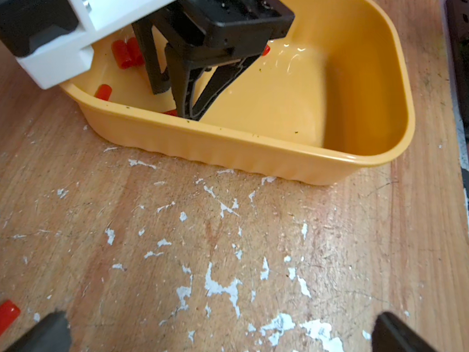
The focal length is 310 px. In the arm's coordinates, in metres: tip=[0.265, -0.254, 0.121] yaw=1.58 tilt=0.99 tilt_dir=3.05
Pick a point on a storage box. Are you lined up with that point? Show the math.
Storage box: at (246, 160)
Spot straight below the gripper: (190, 331)
Error right in the image ≈ 0.034 m
Error up in the image ≈ 0.098 m
Image right, in the arm's axes = (cos(yaw), sin(yaw)) = (cos(1.58), sin(1.58)) = (-0.009, 1.000)
Image up, in the arm's axes = (-sin(yaw), cos(yaw)) = (-1.000, -0.009)
Move = error right × image right + error up × image up = 0.034 × (-0.009, 1.000) + 0.098 × (-1.000, -0.009) = (-0.098, 0.033) m
New position = tip + move = (0.265, -0.254) + (-0.098, 0.033) = (0.167, -0.221) m
Distance to move = √((-0.098)² + 0.033²) = 0.103 m
Lined up (within 0.02 m)? 0.103 ≥ 0.02, so no
